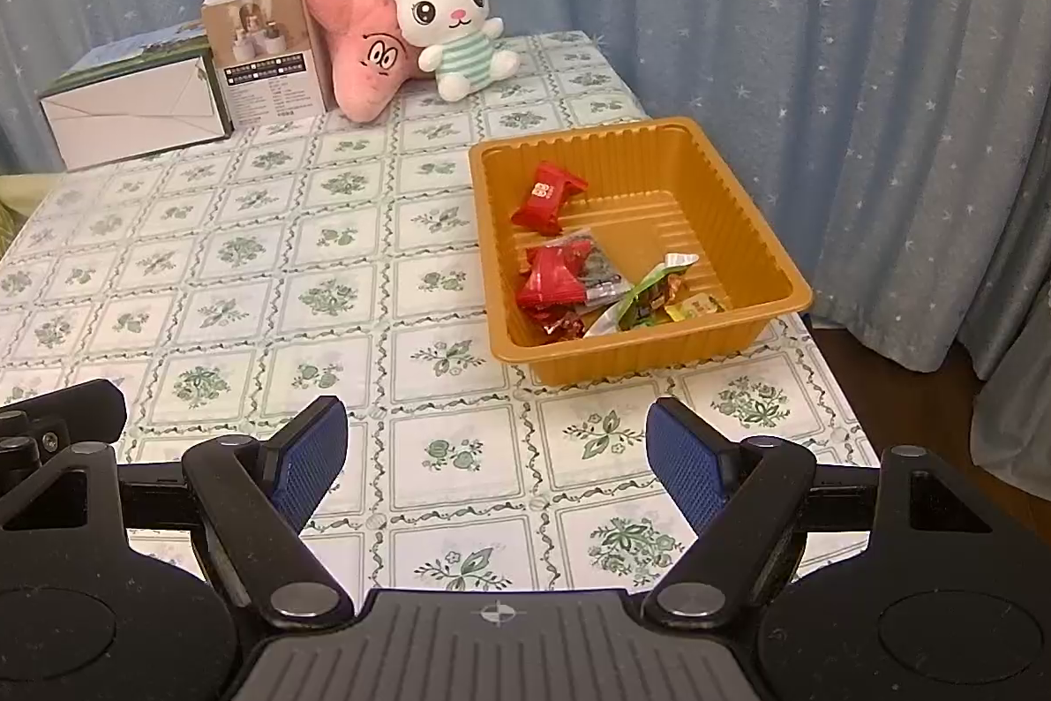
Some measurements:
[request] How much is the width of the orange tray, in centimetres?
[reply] 21.5 centimeters
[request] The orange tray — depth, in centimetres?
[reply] 62.1 centimeters
